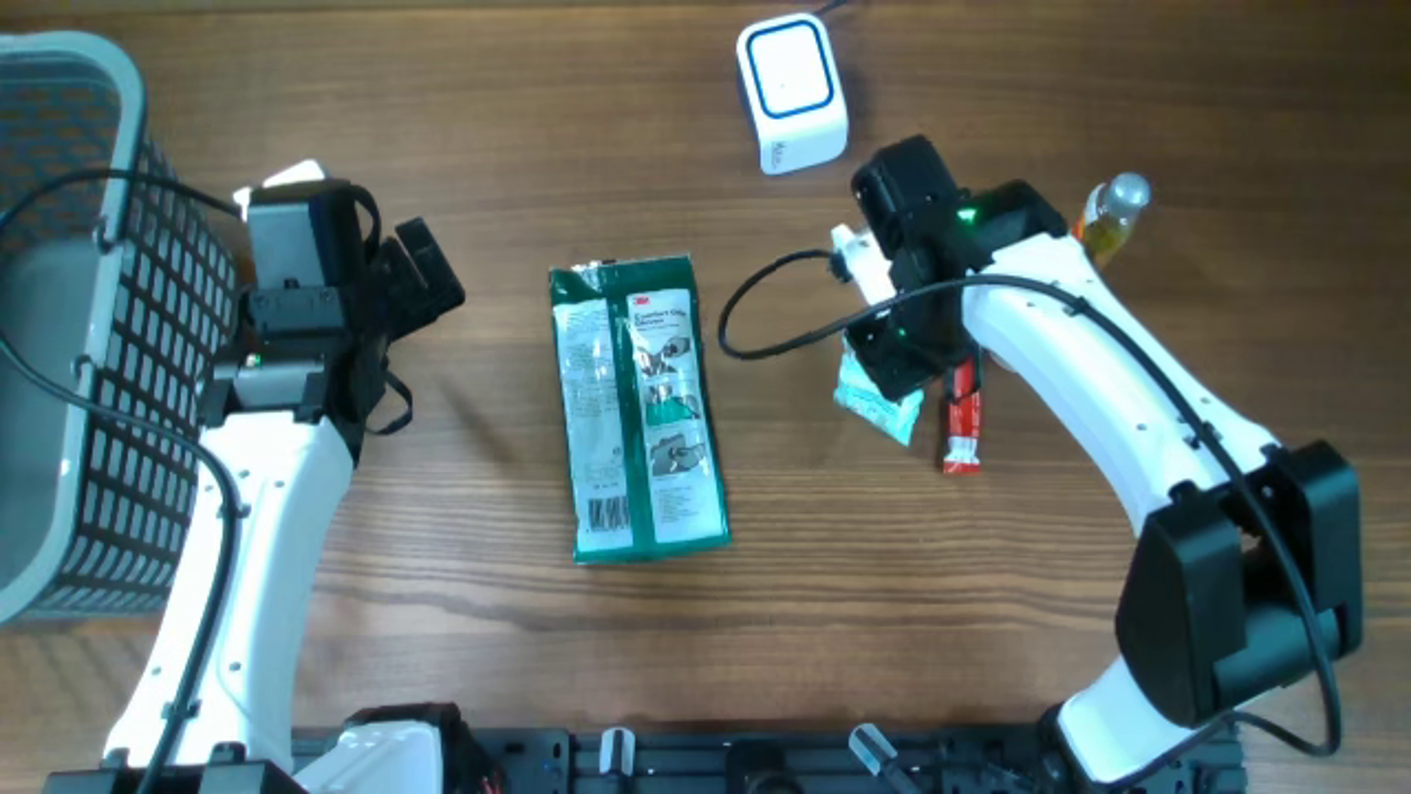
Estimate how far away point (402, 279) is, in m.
0.697
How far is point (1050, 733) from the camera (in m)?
0.704
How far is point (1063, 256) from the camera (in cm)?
54.6
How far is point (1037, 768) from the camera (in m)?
0.716
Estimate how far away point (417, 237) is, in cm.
71.5
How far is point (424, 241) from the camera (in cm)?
71.7
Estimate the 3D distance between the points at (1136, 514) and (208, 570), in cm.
42.9
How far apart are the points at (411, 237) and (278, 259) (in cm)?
16.2
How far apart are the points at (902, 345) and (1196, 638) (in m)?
0.327
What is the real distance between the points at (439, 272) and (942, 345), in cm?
35.8
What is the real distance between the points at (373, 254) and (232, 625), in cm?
31.6
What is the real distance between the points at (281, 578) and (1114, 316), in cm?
42.8
